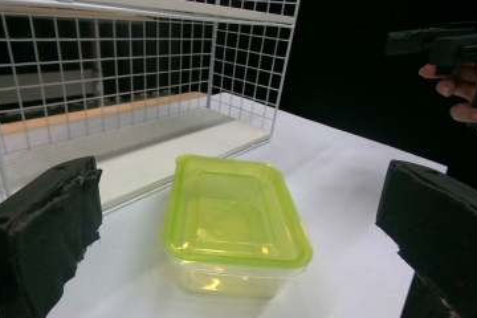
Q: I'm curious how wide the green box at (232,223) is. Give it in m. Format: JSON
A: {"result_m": 0.11}
